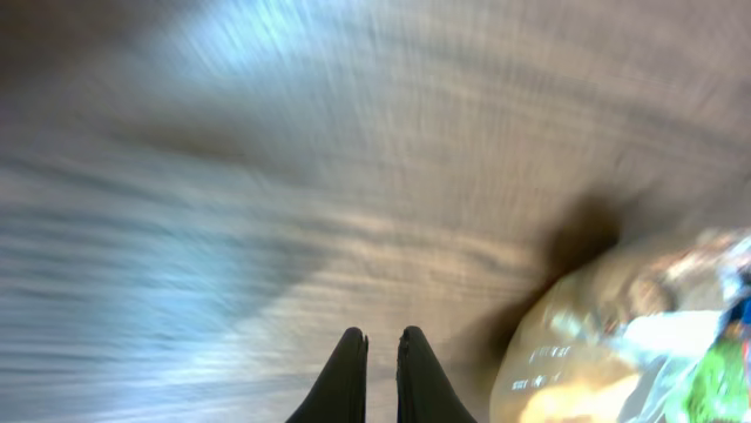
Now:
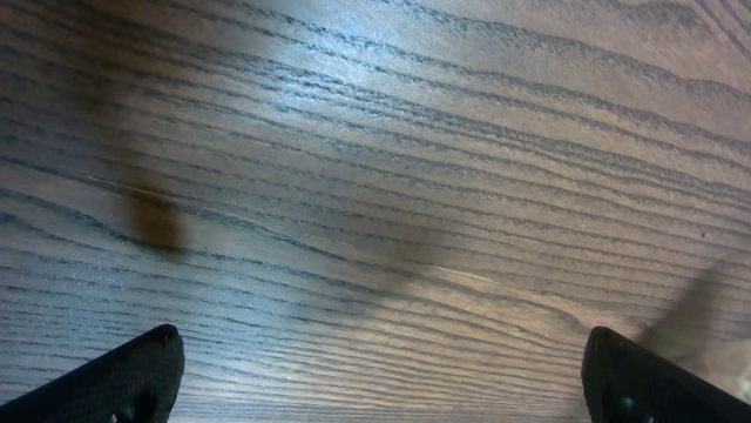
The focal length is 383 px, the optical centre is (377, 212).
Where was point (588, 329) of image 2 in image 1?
[508, 265]
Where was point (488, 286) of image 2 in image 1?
[387, 229]
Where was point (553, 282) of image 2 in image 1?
[463, 220]
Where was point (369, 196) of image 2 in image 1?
[203, 124]
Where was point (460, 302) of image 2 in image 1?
[355, 251]
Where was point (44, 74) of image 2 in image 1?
out of view
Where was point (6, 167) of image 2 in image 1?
out of view
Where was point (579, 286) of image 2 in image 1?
[492, 222]
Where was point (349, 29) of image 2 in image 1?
out of view
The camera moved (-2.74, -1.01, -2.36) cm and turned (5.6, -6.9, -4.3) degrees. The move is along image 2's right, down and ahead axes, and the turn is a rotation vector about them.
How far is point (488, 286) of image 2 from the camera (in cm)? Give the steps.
Match in image 1: (387, 229)
Lens distortion: small
With the camera's turn undone = (387, 229) rotated by (-5.6, 6.9, 4.3) degrees = (431, 270)
Shift in x = 431 − 488 = -57 px
Pixels from centre = 431 − 377 = 54 px
Depth = (focal length × move right − pixels from centre × move ahead) / shift = (383 × (-2.74) − 54 × (-2.36)) / (-57) = (-1049.42 − (-127.44)) / (-57) = -921.98 / (-57) = 16.2 cm
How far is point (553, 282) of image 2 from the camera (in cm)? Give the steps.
Match in image 1: (463, 220)
Lens distortion: small
With the camera's turn undone = (463, 220) rotated by (-5.6, 6.9, 4.3) degrees = (512, 267)
Shift in x = 512 − 553 = -41 px
Pixels from centre = 512 − 377 = 135 px
Depth = (focal length × move right − pixels from centre × move ahead) / shift = (383 × (-2.74) − 135 × (-2.36)) / (-41) = (-1049.42 − (-318.6)) / (-41) = -730.82 / (-41) = 17.8 cm
